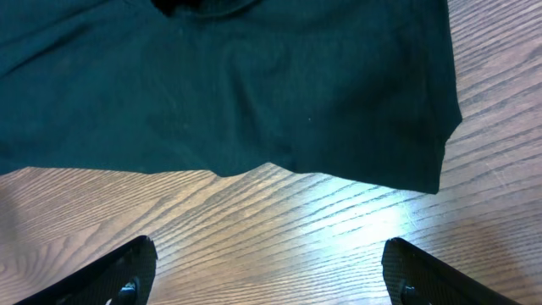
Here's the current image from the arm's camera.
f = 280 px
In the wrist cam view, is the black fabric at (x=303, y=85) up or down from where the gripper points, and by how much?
3.3 cm up
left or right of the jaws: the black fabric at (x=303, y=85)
Right
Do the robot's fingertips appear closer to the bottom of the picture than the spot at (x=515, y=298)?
No
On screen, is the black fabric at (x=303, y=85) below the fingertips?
No
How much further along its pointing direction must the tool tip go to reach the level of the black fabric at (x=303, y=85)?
12.6 cm
